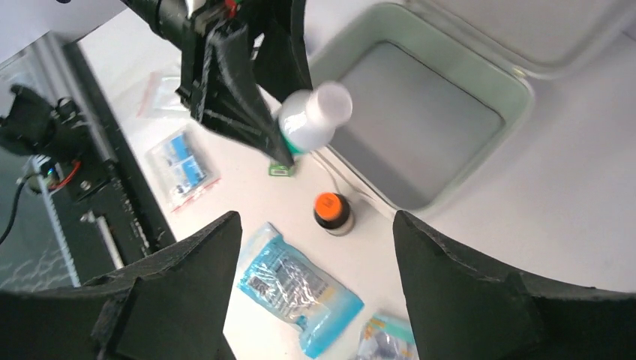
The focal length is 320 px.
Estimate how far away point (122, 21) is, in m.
0.646
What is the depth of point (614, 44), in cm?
45.1
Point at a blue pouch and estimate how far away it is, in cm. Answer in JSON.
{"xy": [283, 281], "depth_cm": 42.1}
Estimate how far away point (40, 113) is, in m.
0.466
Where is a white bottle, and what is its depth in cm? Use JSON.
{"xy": [316, 110], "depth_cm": 21.2}
